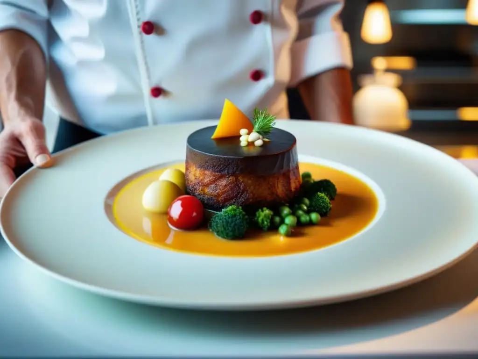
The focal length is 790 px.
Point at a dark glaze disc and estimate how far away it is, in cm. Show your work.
Pixel: (242, 155)
Edge pixels: (186, 151), (297, 156)
Apparent span = √((297 − 186)² + (156 − 151)²) = 111 px
Real span ≈ 8.1 cm
Distance from the camera = focal length × real span / apparent span = 790 × 8.1 / 111 = 57.6 cm
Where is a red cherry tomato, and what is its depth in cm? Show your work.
Pixel: (186, 213)
Edge pixels: (167, 219), (202, 206)
Apparent span = √((202 − 167)² + (219 − 206)²) = 37 px
Real span ≈ 2.5 cm
Distance from the camera = focal length × real span / apparent span = 790 × 2.5 / 37 = 53.4 cm
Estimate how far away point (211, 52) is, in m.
0.708
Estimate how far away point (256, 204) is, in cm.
57.2
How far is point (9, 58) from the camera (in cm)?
71.0
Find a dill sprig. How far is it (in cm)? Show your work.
Pixel: (263, 121)
Edge pixels: (256, 107), (267, 134)
Apparent span = √((267 − 256)² + (134 − 107)²) = 29 px
Real span ≈ 2.2 cm
Distance from the camera = focal length × real span / apparent span = 790 × 2.2 / 29 = 59.9 cm
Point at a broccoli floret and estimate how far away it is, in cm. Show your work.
Pixel: (230, 223)
Edge pixels: (209, 227), (248, 219)
Apparent span = √((248 − 209)² + (227 − 219)²) = 40 px
Real span ≈ 2.6 cm
Distance from the camera = focal length × real span / apparent span = 790 × 2.6 / 40 = 51.4 cm
